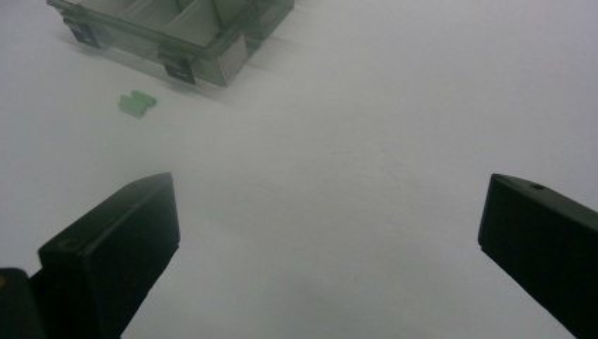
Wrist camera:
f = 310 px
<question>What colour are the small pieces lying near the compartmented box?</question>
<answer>The small pieces are green.</answer>
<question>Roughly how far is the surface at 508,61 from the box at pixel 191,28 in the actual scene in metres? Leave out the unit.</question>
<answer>0.267</answer>
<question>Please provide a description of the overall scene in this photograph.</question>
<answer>The photograph shows a pale, mostly bare surface with a translucent compartmented box partly visible at the upper left. A few small pieces lie close together near the box. Dark gripper jaws enter the view from the lower left and the right.</answer>
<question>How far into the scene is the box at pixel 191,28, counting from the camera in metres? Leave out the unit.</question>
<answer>0.257</answer>
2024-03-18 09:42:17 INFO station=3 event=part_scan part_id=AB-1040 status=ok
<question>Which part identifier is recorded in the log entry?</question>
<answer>AB-1040</answer>
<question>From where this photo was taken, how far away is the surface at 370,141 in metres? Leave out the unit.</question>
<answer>0.223</answer>
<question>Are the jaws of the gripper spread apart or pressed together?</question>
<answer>Spread apart</answer>
